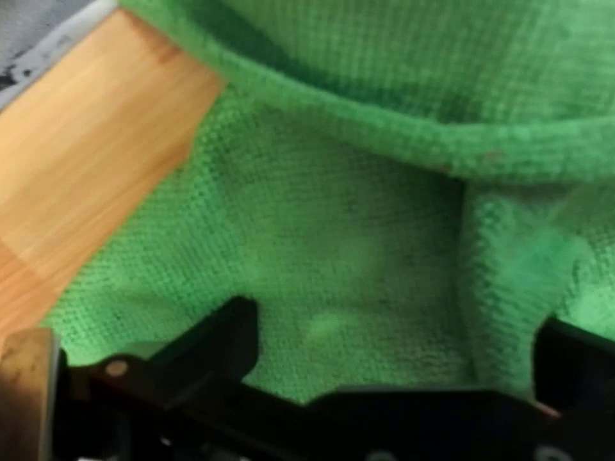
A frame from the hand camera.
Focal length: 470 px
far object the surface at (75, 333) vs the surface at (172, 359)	the surface at (75, 333)
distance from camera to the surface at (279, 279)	13.8 centimeters
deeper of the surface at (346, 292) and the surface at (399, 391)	the surface at (346, 292)
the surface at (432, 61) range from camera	11.1 centimeters
